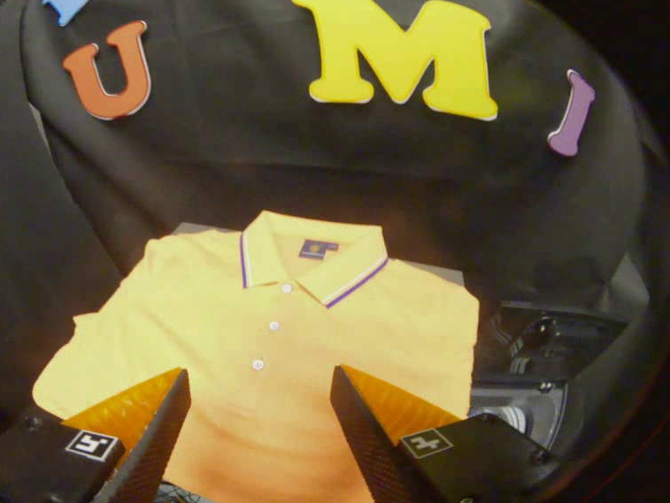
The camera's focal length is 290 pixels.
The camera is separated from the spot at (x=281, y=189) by 62.6 centimetres.
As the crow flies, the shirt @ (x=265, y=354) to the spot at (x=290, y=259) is 12.0 centimetres.
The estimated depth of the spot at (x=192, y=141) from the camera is 53.9 centimetres.
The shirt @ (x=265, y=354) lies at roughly 20.6 centimetres from the camera.
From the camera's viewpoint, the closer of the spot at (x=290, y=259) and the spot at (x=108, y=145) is the spot at (x=290, y=259).
